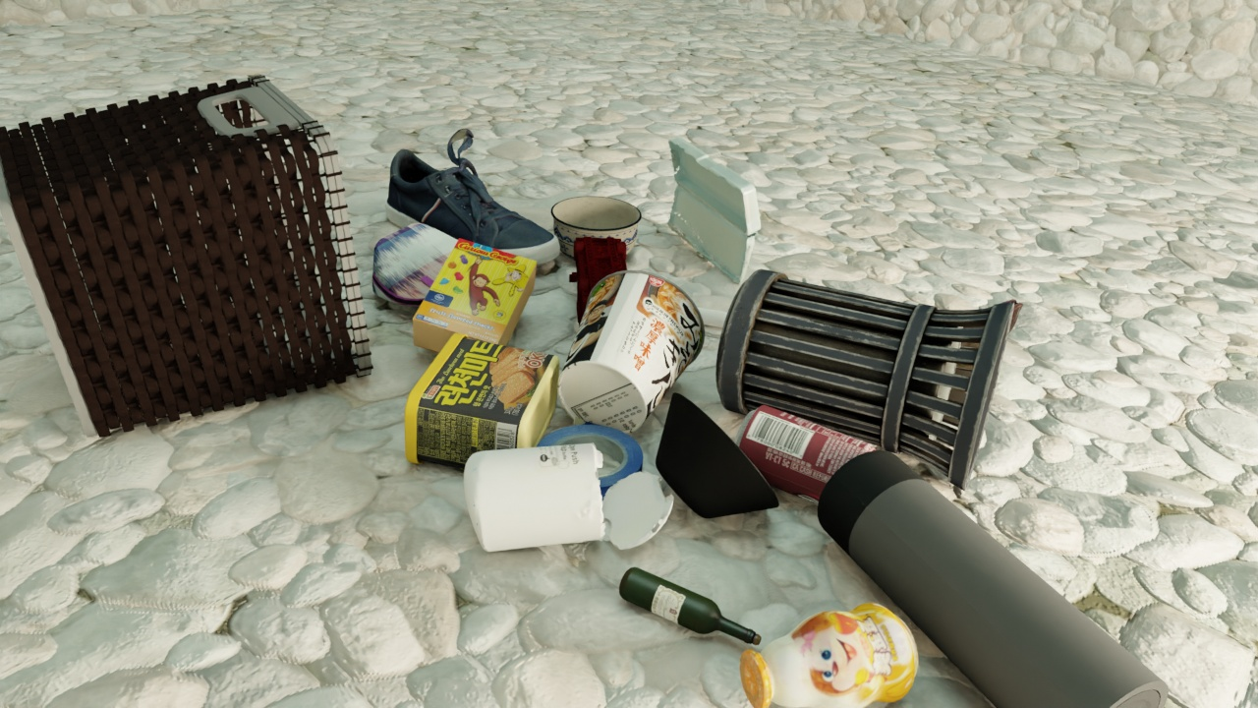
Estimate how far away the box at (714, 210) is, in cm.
116.2
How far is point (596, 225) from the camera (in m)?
1.13
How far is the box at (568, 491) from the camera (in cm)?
69.4
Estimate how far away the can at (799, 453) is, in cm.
76.3
